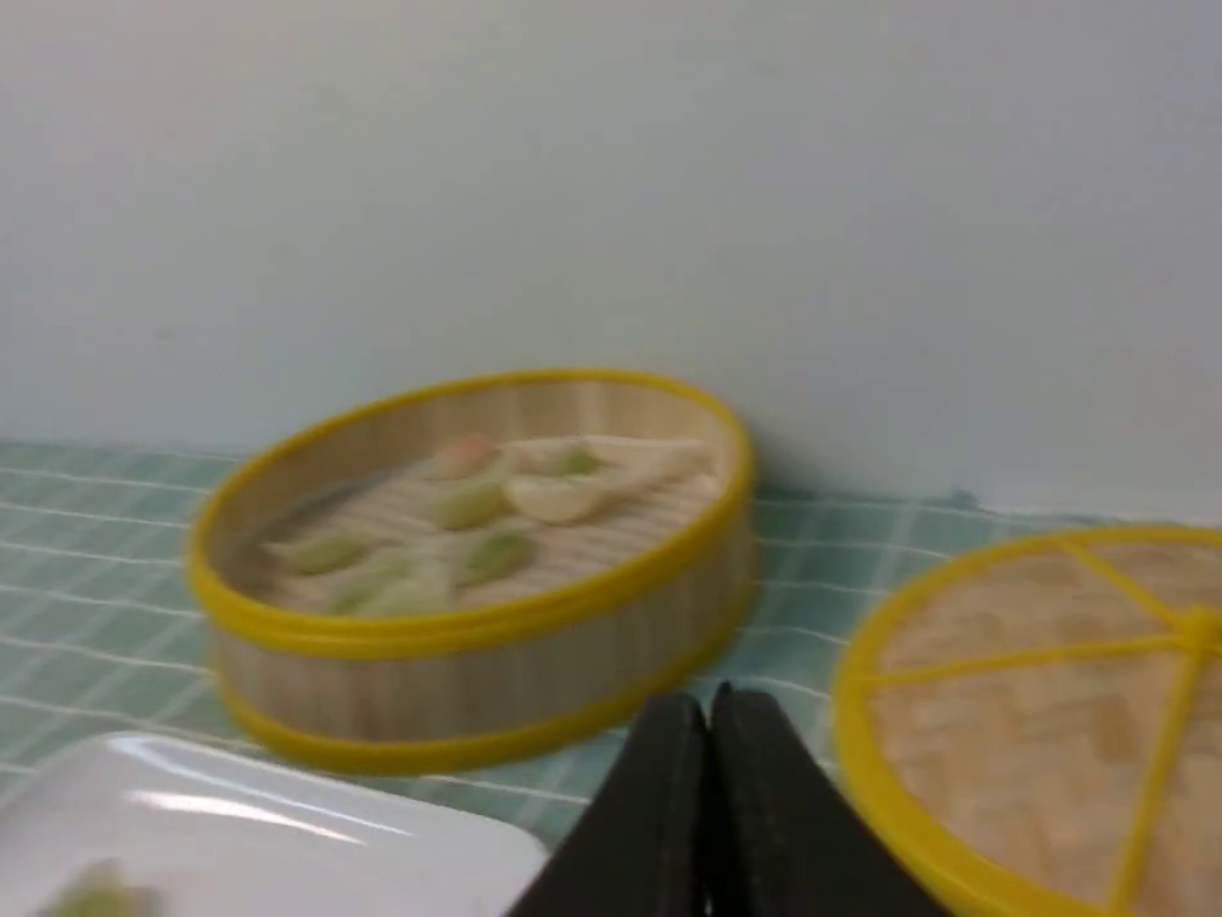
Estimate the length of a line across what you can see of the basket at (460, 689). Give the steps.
Real size ~ 22.3 cm
Opposite edges: (210, 637), (749, 504)
Apparent size = sqrt((749 - 210)**2 + (637 - 504)**2) = 555 px
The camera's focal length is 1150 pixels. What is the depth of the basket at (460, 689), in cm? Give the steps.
Distance = focal length * real size / apparent size = 1150 * 22.3 / 555 = 46.2 cm
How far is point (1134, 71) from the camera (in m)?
0.48
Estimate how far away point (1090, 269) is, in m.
0.52
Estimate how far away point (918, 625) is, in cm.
46.5
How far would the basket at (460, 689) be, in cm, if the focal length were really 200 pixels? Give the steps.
Distance = focal length * real size / apparent size = 200 * 22.3 / 555 = 8.0 cm
